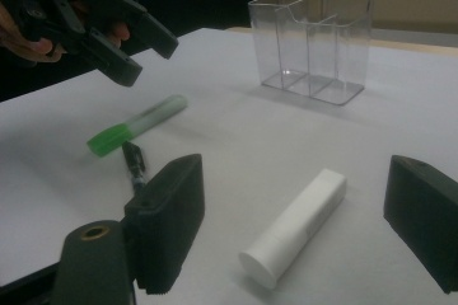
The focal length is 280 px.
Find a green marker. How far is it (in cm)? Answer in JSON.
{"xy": [122, 132], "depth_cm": 29.8}
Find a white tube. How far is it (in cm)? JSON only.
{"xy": [266, 258], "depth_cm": 14.9}
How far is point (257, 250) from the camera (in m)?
0.152
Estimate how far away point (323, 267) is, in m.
0.167
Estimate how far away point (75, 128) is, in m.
0.340
